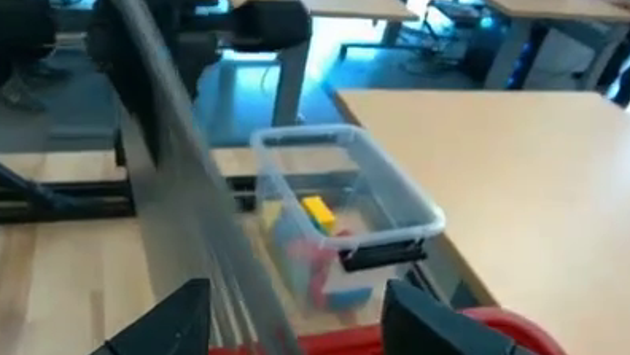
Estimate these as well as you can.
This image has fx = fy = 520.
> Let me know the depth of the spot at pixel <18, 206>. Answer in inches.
I'd estimate 28.3 inches.
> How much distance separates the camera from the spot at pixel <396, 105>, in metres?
The camera is 1.181 metres from the spot at pixel <396, 105>.
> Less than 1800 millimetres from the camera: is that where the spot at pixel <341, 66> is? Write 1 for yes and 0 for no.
0
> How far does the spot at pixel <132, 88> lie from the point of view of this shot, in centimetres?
27.8 centimetres or so.
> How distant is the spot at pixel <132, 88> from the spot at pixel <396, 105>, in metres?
I'd say 0.950 metres.
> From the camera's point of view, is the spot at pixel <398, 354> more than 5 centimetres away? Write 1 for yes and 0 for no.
1
